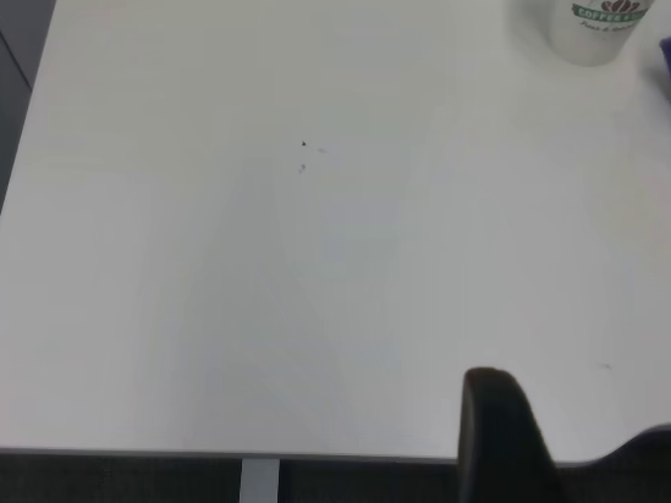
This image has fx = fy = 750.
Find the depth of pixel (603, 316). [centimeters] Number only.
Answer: 50.7
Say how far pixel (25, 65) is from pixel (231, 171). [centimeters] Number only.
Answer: 70.8
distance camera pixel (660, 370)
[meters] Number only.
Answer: 0.491
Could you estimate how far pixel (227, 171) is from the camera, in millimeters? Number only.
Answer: 560
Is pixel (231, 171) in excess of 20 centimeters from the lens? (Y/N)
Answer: Y
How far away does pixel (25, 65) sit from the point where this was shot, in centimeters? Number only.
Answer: 111.6
